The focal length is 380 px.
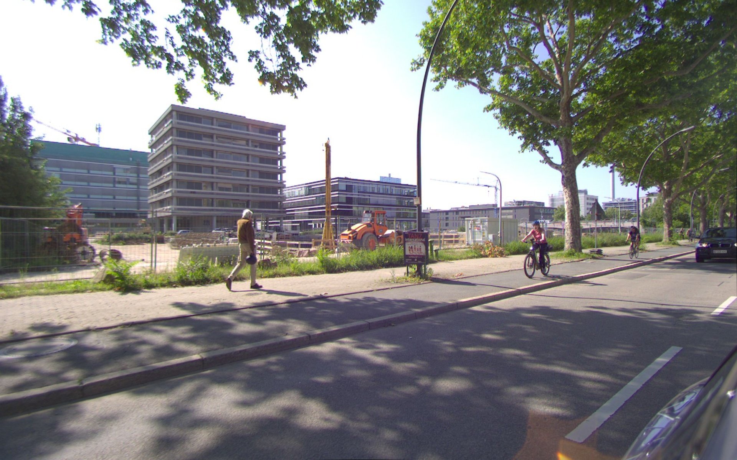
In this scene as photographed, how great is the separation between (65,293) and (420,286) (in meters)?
7.89

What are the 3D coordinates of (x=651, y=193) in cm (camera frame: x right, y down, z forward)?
(2876, -307, 3807)

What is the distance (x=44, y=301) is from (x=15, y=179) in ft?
44.0

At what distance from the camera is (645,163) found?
115 feet

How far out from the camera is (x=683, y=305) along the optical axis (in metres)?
7.71

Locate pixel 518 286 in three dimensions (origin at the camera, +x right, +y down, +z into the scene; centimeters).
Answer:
(402, 153, 990)

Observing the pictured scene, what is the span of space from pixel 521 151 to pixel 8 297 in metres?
22.4

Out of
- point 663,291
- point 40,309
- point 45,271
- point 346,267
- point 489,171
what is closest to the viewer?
point 40,309

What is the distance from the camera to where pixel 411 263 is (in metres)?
11.1

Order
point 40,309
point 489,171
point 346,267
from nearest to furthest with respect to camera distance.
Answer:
point 40,309, point 346,267, point 489,171

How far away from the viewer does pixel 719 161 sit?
1577 inches

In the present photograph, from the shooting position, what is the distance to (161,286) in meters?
9.33

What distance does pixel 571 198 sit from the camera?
779 inches

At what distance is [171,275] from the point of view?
33.6 feet

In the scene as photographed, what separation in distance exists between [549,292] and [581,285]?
1993 mm

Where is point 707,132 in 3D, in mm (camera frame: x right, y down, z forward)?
(35830, -9386, 39674)

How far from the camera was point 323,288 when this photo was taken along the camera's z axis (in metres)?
9.10

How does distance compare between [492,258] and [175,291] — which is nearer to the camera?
[175,291]

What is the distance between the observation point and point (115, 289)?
28.4 feet

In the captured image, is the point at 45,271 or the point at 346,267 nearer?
the point at 346,267

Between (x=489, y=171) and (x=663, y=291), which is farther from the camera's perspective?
(x=489, y=171)

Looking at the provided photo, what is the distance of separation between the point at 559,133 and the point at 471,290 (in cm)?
1454

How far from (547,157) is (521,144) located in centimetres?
164
